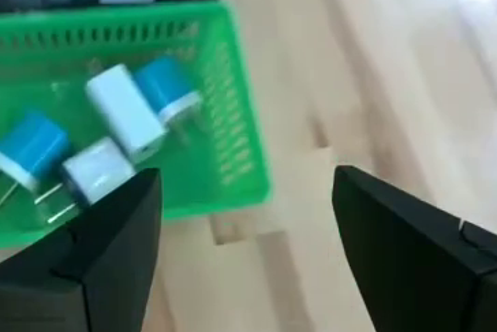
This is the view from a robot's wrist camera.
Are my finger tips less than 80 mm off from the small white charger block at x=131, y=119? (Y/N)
N
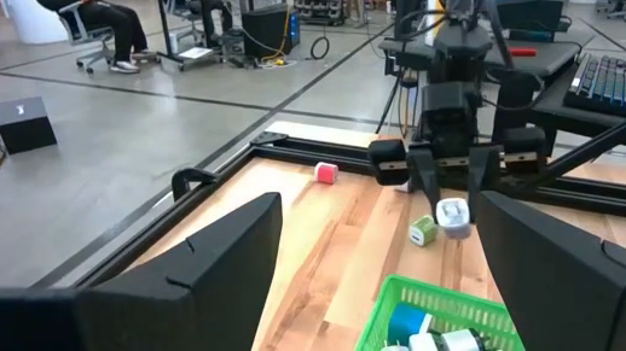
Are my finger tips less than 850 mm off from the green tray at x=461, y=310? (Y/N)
Y
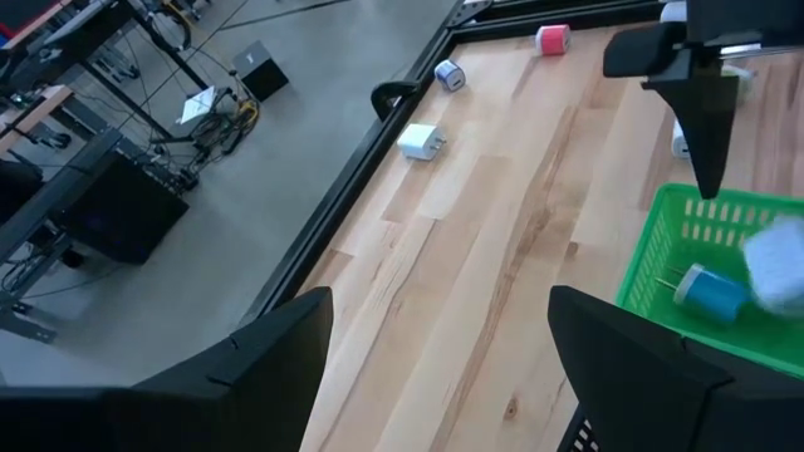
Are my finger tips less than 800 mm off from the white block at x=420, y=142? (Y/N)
Y
